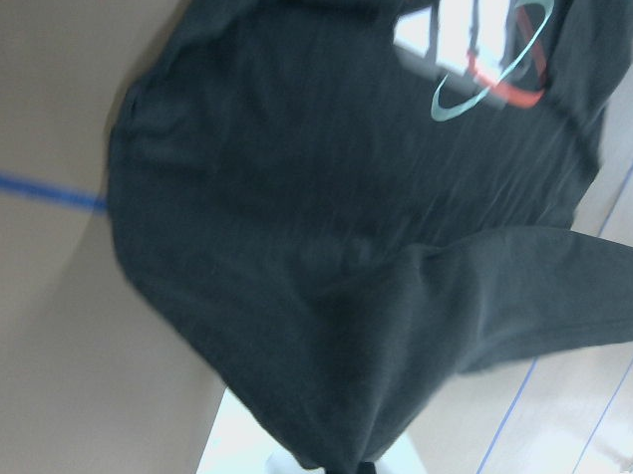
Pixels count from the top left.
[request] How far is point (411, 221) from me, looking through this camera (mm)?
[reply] Looks like 446 millimeters.
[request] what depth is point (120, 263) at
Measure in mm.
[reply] 317 millimeters.
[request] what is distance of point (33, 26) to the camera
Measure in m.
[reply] Roughly 0.26 meters.
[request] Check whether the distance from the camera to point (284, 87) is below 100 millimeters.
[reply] Nope
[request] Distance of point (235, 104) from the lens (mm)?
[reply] Approximately 323 millimeters.
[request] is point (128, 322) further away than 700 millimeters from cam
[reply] Nope
